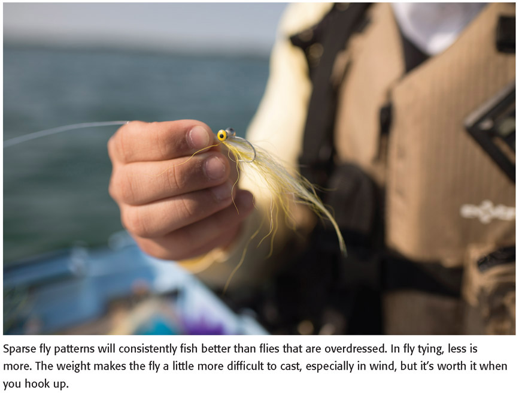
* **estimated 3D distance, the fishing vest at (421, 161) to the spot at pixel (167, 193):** 300 mm.
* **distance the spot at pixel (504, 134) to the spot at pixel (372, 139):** 147 mm.
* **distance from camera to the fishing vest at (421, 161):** 520 mm.
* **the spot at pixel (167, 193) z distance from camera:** 402 mm.
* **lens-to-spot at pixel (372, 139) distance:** 563 mm.
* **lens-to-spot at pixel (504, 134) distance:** 489 mm.
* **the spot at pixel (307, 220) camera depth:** 701 mm.
